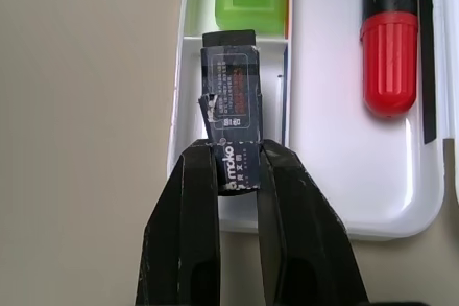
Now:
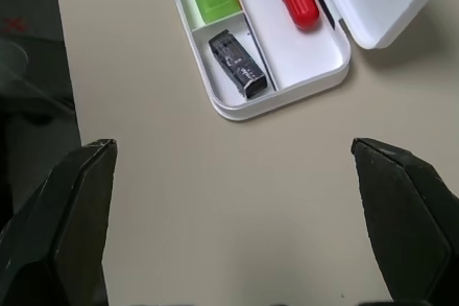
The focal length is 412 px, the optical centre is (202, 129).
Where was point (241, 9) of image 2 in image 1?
[285, 34]
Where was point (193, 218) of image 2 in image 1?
out of view
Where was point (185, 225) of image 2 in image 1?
out of view
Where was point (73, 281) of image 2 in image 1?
on the gripper
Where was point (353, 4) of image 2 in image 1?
out of view
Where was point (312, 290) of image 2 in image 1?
out of view
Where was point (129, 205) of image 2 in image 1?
out of view
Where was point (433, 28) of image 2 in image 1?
out of view
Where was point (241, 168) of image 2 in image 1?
out of view
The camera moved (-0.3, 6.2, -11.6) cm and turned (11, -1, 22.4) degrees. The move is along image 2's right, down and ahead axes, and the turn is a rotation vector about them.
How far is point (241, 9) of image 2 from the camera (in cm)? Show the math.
In image 1: (285, 34)
Lens distortion: small
With the camera's turn undone = (285, 34) rotated by (-11, 1, -22.4) degrees = (263, 88)
Shift in y = 88 − 9 = 79 px
Pixels from centre = 88 − 129 = -41 px
Depth = (focal length × move down − pixels from centre × move ahead) / shift = (412 × 6.2 − (-41) × (-11.6)) / 79 = (2554.4 − 475.6) / 79 = 2078.8 / 79 = 26.3 cm
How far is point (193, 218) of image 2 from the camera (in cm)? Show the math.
In image 1: out of view, so can't triangulate
Estimated depth ≈ 23.5 cm
